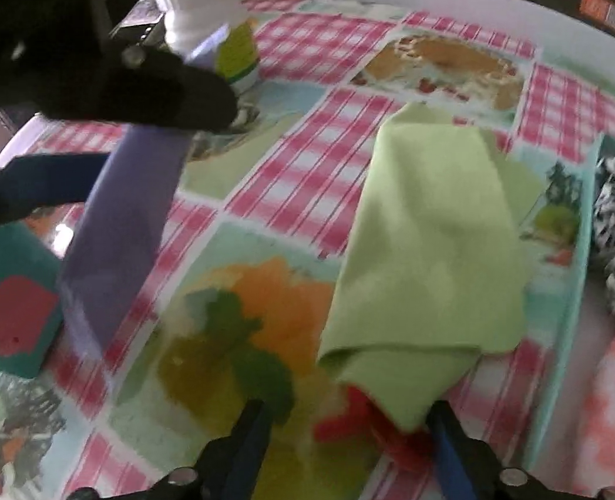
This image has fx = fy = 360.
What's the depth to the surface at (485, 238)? 5.0 inches
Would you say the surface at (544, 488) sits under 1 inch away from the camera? no
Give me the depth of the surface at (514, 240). 5.0 inches
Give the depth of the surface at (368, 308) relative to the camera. 4.5 inches
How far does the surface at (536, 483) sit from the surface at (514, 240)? 3.7 inches
